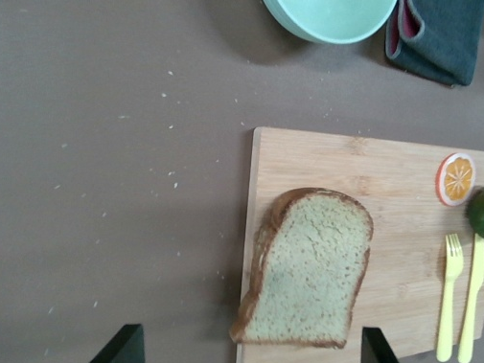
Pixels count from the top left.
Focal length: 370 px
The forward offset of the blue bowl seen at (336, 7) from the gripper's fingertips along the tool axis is 16 cm.
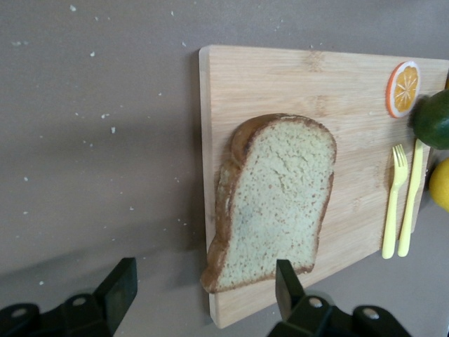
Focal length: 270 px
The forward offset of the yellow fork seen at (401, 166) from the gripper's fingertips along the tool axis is 15 cm.
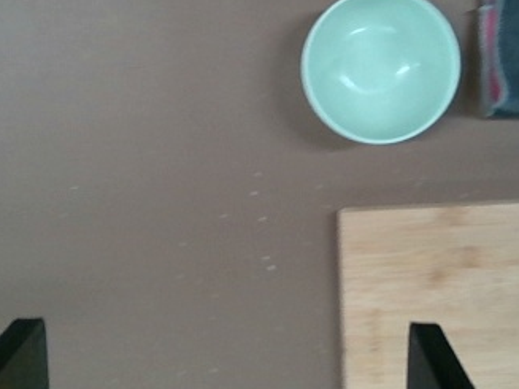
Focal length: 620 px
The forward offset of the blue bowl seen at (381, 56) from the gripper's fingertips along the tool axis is 35 cm.
